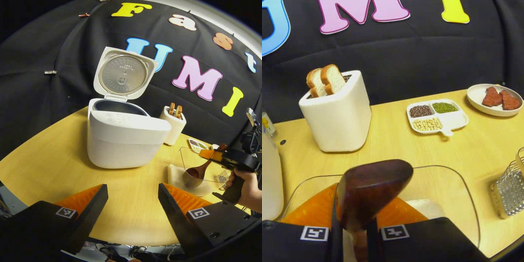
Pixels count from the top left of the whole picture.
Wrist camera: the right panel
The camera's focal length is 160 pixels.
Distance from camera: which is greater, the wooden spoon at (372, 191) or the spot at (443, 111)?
spot at (443, 111)

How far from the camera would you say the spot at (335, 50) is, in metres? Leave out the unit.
0.497

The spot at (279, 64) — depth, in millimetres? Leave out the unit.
455

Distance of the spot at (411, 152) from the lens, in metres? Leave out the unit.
0.356

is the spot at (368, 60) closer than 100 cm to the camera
yep

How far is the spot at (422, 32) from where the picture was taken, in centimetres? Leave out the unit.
52.6

